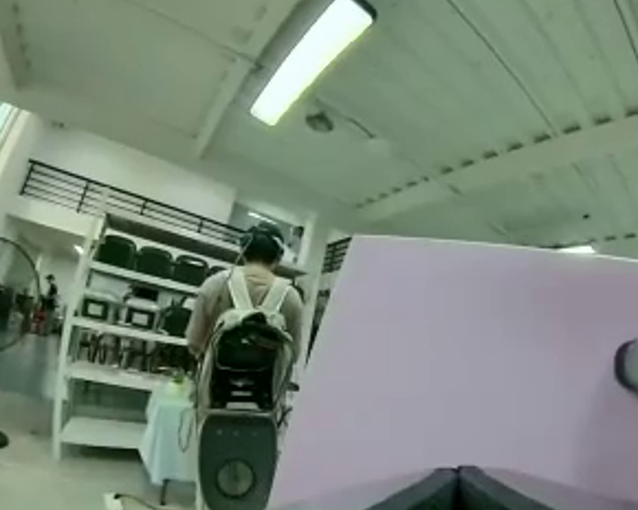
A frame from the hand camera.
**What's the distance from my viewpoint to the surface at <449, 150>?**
Approximately 2662 mm

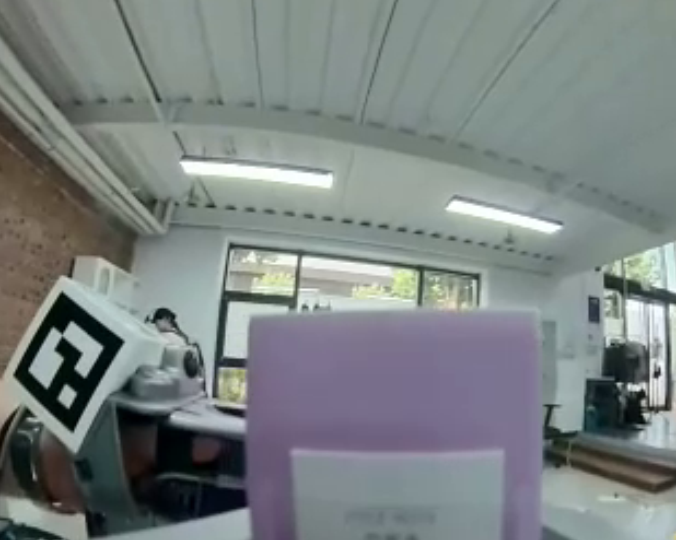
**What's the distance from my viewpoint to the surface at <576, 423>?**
Approximately 3353 mm

